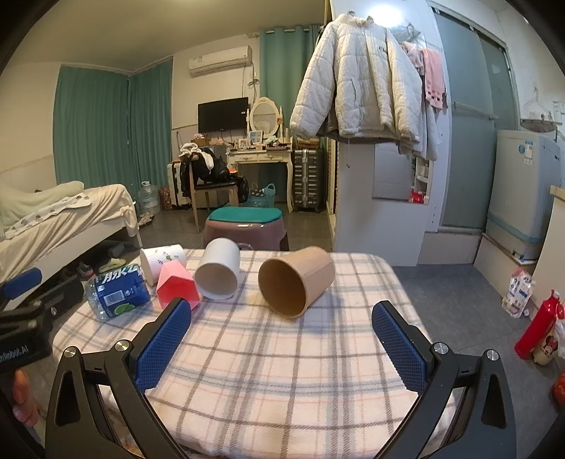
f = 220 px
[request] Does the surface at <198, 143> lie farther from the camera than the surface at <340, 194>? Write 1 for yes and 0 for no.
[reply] 1
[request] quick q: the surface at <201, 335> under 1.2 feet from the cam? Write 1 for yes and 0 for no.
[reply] 1
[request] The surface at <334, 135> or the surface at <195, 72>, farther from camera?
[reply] surface at <195, 72>
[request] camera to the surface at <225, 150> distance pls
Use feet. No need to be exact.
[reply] 9
